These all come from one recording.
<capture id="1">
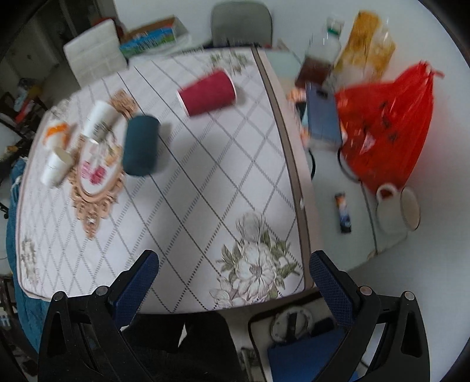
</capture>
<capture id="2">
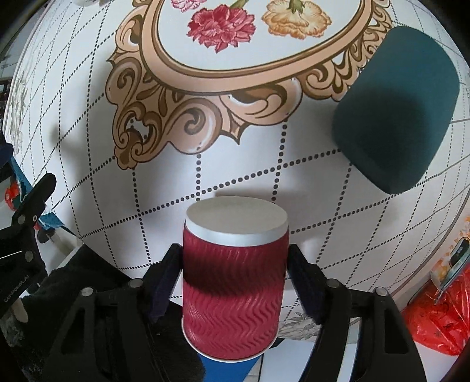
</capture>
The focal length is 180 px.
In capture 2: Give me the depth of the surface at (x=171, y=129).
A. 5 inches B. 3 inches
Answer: A
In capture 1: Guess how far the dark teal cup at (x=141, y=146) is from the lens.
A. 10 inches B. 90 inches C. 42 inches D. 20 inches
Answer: A
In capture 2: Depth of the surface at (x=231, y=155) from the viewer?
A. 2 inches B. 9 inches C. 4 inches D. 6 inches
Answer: D
